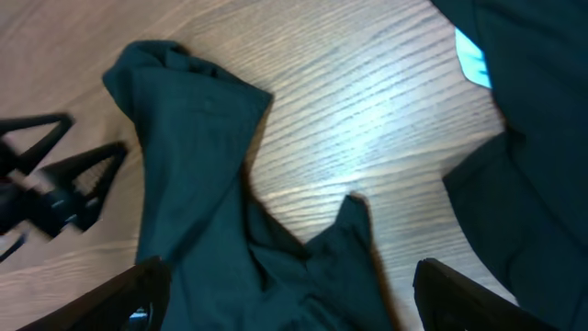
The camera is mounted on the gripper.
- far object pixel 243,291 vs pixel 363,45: pixel 243,291
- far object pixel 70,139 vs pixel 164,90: pixel 70,139
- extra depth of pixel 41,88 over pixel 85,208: 0.19 m
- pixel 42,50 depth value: 0.44 m
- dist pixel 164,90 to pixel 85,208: 0.14 m
